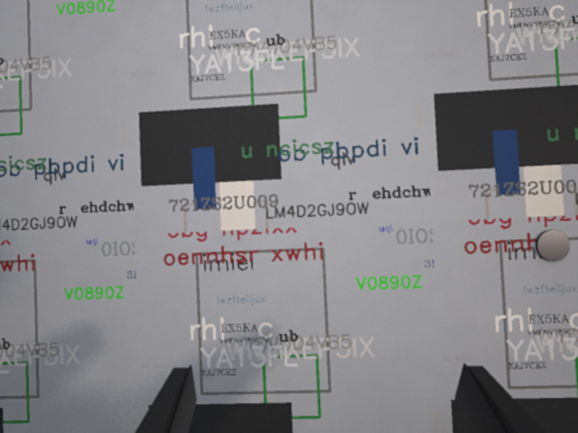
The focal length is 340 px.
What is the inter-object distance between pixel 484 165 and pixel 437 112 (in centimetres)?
4.3

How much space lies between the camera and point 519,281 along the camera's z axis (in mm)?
208

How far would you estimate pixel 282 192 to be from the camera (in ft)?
0.711

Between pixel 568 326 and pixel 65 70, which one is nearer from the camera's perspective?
pixel 568 326

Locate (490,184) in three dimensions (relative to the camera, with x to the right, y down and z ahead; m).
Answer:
(0.123, -0.020, 0.210)

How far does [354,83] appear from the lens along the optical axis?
0.216 metres

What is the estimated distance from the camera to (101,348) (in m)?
0.221

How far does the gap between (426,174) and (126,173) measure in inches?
7.49

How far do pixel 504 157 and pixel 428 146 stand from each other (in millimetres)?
46

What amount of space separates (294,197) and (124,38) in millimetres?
153

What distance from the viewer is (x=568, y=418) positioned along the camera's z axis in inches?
8.05

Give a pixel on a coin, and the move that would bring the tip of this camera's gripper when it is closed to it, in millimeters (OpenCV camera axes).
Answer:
[552,245], offset (144, -41, 84)

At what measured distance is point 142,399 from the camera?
0.218m

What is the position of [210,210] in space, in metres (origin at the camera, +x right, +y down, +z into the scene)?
(-0.050, -0.004, 0.219)

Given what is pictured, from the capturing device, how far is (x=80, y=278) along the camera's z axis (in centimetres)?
22.2

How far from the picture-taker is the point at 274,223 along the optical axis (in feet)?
0.711
